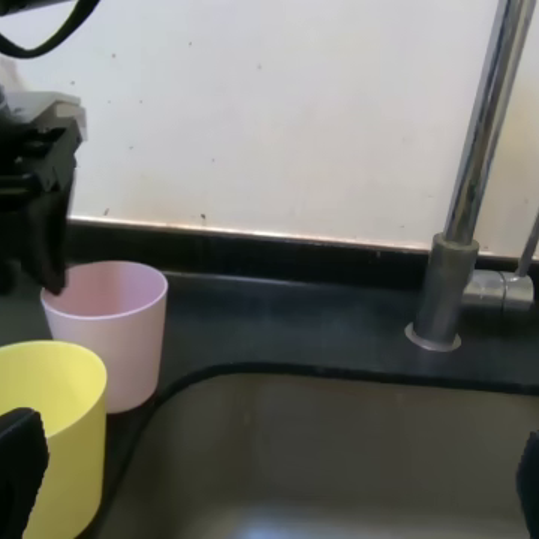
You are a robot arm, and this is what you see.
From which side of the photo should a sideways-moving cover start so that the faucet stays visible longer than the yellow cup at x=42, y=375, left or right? Left.
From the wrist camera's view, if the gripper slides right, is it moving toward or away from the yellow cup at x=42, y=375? Away from.
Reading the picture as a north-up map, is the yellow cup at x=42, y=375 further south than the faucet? Yes.
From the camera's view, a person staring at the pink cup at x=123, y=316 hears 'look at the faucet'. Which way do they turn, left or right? Right.
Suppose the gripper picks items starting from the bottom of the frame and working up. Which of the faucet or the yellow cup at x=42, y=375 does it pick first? The yellow cup.
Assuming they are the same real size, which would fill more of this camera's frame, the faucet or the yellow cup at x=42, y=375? The yellow cup.
